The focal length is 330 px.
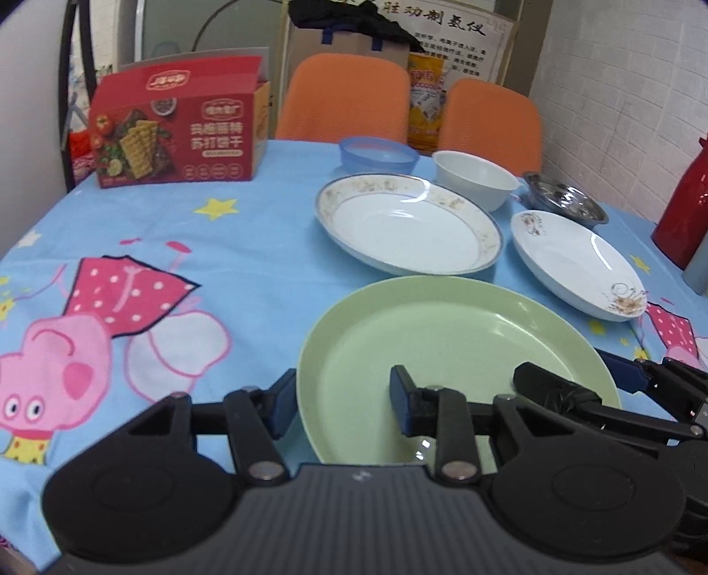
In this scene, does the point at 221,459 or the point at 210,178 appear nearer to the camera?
the point at 221,459

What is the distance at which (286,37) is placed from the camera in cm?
91.0

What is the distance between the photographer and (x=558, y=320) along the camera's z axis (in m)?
0.184

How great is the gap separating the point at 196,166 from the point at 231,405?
0.339 meters

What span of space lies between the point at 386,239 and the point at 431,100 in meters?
1.080

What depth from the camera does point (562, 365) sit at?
17.8 centimetres

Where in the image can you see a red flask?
(684, 199)

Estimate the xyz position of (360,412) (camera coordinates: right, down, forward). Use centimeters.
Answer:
(-0.2, 5.6, 14.8)

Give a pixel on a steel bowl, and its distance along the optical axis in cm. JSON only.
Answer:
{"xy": [564, 199], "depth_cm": 41.6}

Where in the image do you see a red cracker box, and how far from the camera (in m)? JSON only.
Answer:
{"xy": [177, 128], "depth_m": 0.291}

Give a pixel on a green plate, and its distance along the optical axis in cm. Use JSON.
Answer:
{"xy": [447, 336], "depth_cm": 19.1}

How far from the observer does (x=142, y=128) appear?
0.278 m

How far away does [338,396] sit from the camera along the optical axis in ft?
0.492

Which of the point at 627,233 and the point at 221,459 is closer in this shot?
the point at 221,459

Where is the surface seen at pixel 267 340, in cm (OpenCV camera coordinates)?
(-6.0, 2.8, 19.5)

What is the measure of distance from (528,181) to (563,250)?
4.38 inches

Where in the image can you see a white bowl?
(476, 177)

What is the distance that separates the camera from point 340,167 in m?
0.412

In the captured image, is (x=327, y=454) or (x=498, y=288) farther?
(x=498, y=288)

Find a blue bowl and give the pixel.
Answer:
(379, 155)

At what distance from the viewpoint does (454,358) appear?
182 millimetres

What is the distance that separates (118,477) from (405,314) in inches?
6.63

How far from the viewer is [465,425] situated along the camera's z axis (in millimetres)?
80
